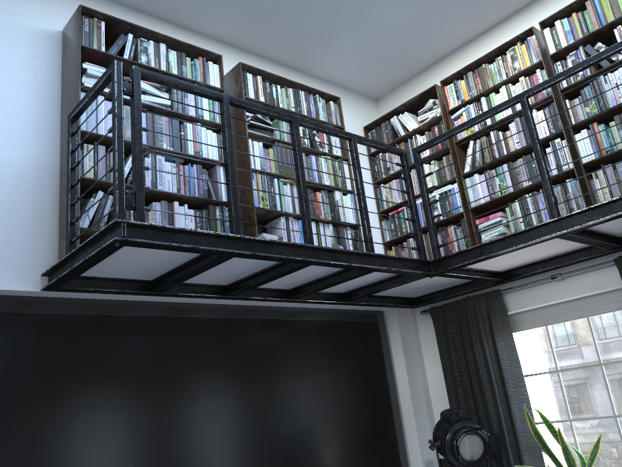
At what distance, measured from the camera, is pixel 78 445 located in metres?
3.21

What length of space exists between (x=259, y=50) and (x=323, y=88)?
766 millimetres

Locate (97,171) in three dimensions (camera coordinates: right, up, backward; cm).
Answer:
(-121, 35, -335)

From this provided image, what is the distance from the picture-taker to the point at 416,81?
18.2ft

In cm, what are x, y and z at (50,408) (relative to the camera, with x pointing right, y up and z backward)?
(-139, -93, -317)

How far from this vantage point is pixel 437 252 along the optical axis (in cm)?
403

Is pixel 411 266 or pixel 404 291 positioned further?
pixel 404 291

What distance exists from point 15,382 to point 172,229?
124 centimetres

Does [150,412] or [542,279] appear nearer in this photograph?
[150,412]

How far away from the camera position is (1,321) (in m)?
3.13

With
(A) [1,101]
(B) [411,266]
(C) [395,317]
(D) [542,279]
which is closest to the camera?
(A) [1,101]

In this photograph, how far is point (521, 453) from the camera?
14.3 feet

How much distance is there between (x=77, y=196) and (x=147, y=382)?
1.19 metres

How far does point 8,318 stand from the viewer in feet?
10.4

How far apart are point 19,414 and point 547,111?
12.6 ft

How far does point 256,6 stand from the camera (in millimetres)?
4353

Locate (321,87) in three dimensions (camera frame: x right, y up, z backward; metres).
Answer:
(0.09, 1.33, -5.38)

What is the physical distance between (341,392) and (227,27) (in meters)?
2.93

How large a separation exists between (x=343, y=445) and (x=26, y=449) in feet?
7.31

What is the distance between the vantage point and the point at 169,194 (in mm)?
3612

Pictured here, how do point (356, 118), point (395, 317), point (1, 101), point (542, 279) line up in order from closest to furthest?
point (1, 101) → point (542, 279) → point (395, 317) → point (356, 118)

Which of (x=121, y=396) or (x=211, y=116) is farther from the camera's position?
(x=211, y=116)

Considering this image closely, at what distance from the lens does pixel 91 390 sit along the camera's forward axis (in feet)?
11.0
